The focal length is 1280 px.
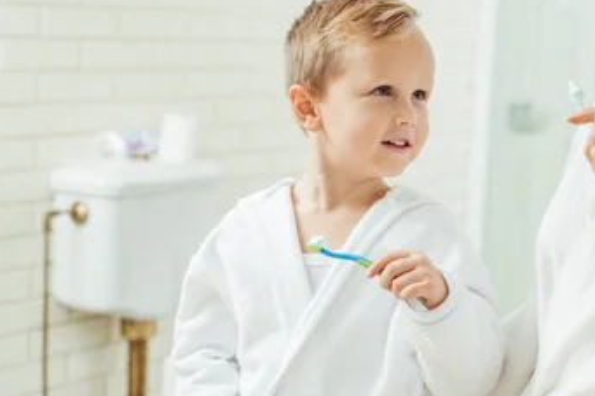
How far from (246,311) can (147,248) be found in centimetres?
117

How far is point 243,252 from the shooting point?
1.43m

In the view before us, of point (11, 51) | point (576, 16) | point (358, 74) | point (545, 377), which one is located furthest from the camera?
point (576, 16)

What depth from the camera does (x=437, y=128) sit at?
338cm

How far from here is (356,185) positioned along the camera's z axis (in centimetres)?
144

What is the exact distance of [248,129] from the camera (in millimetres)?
2960

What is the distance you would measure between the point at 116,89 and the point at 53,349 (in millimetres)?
549

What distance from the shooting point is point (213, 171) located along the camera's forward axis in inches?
104

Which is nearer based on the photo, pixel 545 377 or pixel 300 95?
pixel 545 377

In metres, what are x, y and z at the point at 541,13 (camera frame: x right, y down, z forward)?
(0.62, -0.47, 3.22)

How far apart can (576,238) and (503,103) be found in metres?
2.34

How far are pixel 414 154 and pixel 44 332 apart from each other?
1.39 m

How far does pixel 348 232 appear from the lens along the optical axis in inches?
56.1

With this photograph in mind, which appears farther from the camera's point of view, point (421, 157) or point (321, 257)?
point (421, 157)

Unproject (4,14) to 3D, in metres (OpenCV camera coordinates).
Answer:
(-0.55, -0.35, 2.45)

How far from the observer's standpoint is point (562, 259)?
1.09 meters

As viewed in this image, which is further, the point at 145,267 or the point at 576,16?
the point at 576,16

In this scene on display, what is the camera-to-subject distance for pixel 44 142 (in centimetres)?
256

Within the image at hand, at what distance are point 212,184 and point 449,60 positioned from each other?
0.97 meters

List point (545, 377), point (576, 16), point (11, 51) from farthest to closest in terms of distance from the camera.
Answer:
point (576, 16) > point (11, 51) > point (545, 377)

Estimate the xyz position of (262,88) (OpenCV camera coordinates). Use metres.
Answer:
(-0.08, -0.26, 2.99)

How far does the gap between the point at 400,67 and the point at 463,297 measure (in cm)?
28

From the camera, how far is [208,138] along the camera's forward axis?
286 cm
